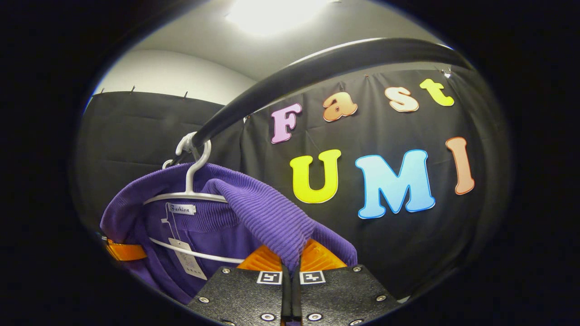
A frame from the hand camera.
sensor-to-sweater at (268, 208) distance - 11.3 cm
the point at (379, 161) camera distance - 56.0 cm
farther from viewpoint the point at (239, 114) vs the point at (209, 107) - the point at (209, 107)
greater camera distance (the point at (308, 136), the point at (238, 132)) - the point at (238, 132)
the point at (363, 145) camera distance - 62.9 cm
distance from the point at (363, 145) to the point at (239, 114) - 66.0 cm
3D distance between the point at (238, 132) and the sweater at (268, 208) - 128.6 cm
